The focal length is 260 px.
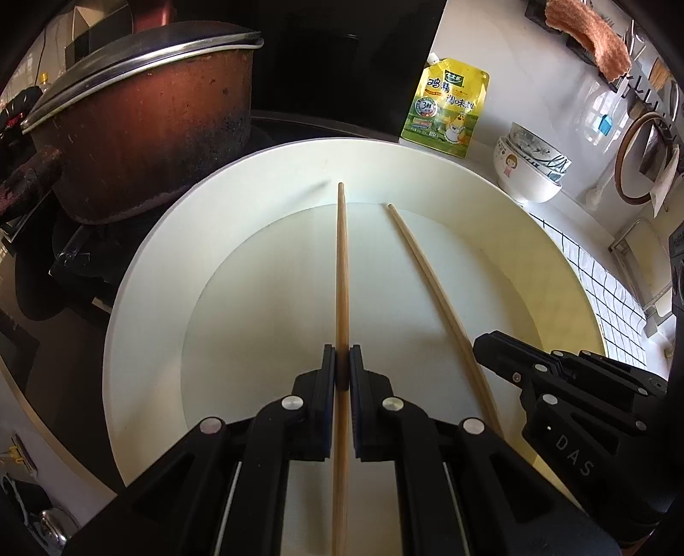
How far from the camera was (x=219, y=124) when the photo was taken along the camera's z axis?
0.402 ft

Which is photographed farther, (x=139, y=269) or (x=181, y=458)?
(x=139, y=269)

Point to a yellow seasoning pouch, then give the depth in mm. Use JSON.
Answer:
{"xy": [452, 107], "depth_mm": 330}

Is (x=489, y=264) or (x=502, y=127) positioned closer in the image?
(x=489, y=264)

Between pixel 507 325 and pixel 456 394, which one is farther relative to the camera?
pixel 507 325

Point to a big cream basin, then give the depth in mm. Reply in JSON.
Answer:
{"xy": [141, 299], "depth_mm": 88}

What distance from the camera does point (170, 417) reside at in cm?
9.3

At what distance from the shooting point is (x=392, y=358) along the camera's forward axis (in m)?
0.144

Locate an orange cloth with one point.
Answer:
(589,30)

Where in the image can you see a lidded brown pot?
(141, 119)

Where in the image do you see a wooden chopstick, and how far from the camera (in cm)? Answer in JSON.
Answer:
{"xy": [342, 265], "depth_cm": 15.3}

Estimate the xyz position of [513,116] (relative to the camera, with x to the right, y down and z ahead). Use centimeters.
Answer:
(30.8, -30.6, 31.9)

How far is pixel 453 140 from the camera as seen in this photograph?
0.364m

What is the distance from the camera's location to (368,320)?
155mm

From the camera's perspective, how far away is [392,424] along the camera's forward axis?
7.2cm

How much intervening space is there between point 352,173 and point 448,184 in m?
0.080

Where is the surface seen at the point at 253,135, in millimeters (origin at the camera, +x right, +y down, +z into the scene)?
(-72, -124, 181)

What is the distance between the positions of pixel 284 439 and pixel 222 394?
71 millimetres

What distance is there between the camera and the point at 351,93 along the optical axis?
0.309 meters

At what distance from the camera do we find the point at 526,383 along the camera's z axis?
0.310ft

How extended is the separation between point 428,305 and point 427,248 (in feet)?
0.176

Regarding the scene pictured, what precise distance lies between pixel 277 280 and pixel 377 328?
0.068 m
